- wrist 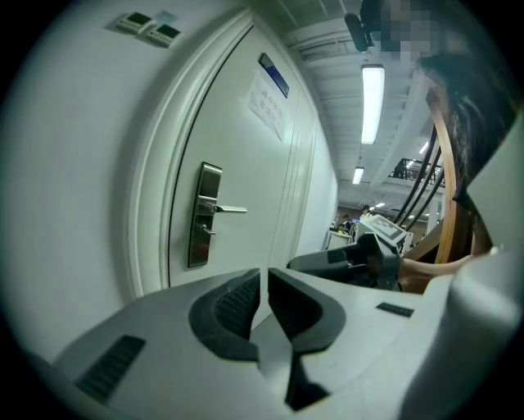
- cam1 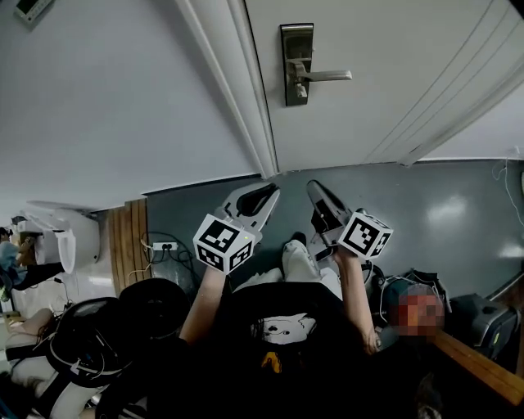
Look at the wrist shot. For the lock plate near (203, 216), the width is 61 mm.
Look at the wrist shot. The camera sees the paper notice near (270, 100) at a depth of 479 mm.
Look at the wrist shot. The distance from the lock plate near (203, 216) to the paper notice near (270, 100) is 591 mm.
